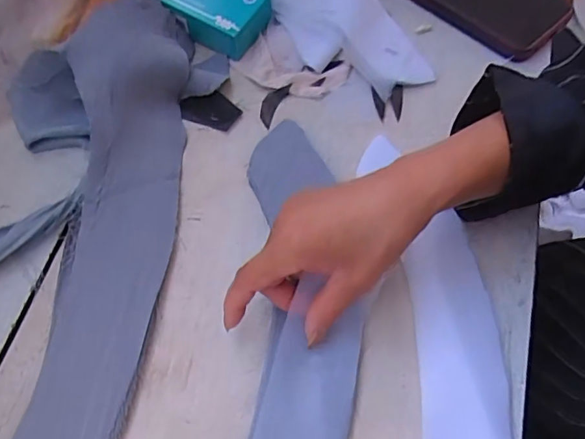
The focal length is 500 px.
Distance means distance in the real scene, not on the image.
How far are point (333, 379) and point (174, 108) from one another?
0.843 ft

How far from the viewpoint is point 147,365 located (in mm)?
318

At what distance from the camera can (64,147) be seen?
40.3 centimetres

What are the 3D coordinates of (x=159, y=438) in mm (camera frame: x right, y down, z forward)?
(-84, 138, 297)

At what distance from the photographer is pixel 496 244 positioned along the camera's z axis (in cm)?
37.8

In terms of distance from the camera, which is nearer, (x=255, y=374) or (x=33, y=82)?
(x=255, y=374)

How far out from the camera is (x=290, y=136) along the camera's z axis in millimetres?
418

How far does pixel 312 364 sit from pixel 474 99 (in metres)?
0.212

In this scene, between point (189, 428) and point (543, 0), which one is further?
point (543, 0)

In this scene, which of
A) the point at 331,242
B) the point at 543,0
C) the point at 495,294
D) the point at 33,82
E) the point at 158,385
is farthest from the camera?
the point at 543,0

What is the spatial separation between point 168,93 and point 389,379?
28.8 cm

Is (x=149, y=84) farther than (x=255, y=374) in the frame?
Yes

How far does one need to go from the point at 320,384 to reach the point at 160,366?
0.351ft

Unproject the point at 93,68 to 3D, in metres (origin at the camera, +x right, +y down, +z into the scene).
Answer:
(-0.155, -0.117, 0.387)

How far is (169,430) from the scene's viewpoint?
30.0cm

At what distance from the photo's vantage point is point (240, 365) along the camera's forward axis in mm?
326

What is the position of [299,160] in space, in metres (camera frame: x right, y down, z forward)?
(0.005, -0.046, 0.409)

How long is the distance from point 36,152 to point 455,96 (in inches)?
13.80

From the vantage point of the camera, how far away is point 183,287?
0.351 meters

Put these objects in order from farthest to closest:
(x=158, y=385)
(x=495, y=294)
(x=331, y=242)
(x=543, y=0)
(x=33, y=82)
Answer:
(x=543, y=0), (x=33, y=82), (x=495, y=294), (x=158, y=385), (x=331, y=242)

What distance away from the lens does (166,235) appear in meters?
0.367

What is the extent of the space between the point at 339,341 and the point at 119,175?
0.670ft

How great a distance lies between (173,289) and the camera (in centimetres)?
34.8
